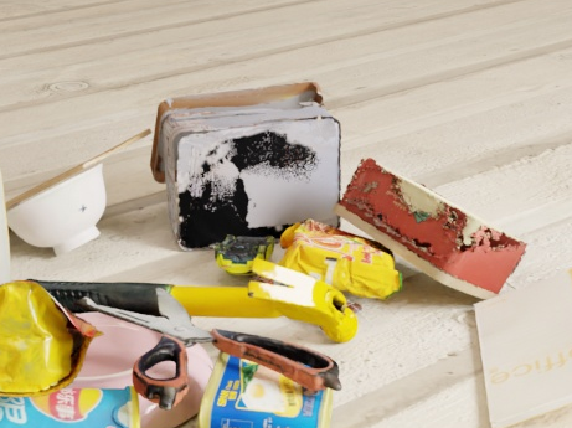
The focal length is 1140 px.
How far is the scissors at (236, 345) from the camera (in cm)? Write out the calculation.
Edge pixels: (78, 301), (340, 387)
Real size parallel to the image plane ≈ 19.5 cm
Size in the image = √((340 - 78)² + (387 - 301)²) = 276 px
Distance from the camera = focal length · real size / size in the image = 1140 · 19.5 / 276 = 80.5 cm
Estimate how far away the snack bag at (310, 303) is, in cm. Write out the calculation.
Edge pixels: (249, 282), (357, 322)
Real size parallel to the image plane ≈ 10.3 cm
Size in the image = √((357 - 249)² + (322 - 282)²) = 115 px
Distance from the camera = focal length · real size / size in the image = 1140 · 10.3 / 115 = 102.1 cm
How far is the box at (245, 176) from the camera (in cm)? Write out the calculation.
Edge pixels: (149, 166), (340, 166)
Real size parallel to the image plane ≈ 20.3 cm
Size in the image = 340 - 149 = 191 px
Distance from the camera = focal length · real size / size in the image = 1140 · 20.3 / 191 = 121.2 cm
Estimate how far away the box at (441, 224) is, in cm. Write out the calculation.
Edge pixels: (347, 185), (509, 277)
Real size parallel to the image plane ≈ 17.0 cm
Size in the image = √((509 - 347)² + (277 - 185)²) = 186 px
Distance from the camera = focal length · real size / size in the image = 1140 · 17.0 / 186 = 104.2 cm
